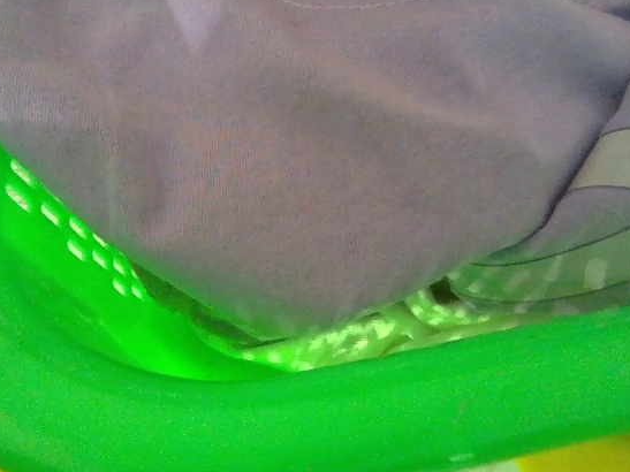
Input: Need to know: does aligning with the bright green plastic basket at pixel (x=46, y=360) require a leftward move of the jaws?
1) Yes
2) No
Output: 1
